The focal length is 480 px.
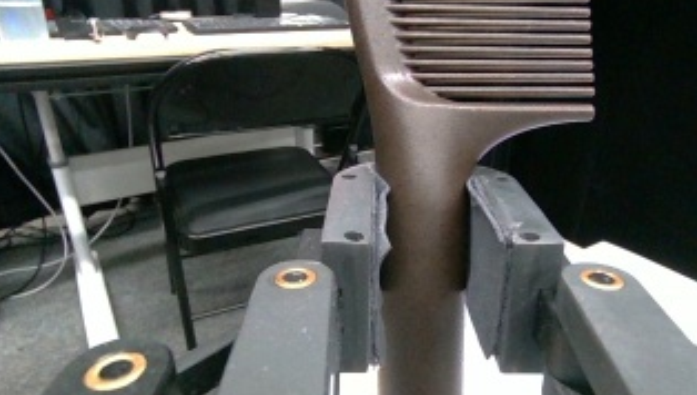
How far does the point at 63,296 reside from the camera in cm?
147.6

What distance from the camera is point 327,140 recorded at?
2.160 m

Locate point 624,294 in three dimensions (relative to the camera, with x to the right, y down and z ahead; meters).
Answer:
(0.040, 0.014, 0.067)

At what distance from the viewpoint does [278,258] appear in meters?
1.626

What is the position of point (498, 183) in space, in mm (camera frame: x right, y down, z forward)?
(31, -3, 98)

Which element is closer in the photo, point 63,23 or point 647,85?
point 647,85

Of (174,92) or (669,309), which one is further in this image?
(174,92)

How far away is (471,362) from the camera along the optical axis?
1.128 feet

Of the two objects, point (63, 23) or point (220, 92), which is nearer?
point (220, 92)

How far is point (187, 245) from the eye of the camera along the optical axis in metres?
0.996

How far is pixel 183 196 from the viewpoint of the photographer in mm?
1092

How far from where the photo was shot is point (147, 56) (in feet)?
2.937

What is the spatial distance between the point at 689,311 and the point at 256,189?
90.1cm

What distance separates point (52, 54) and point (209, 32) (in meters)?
0.404

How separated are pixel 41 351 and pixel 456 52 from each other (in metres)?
1.484

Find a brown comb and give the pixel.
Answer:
(440, 163)

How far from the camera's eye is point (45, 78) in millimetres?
805

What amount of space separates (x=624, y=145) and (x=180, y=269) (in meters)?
0.986
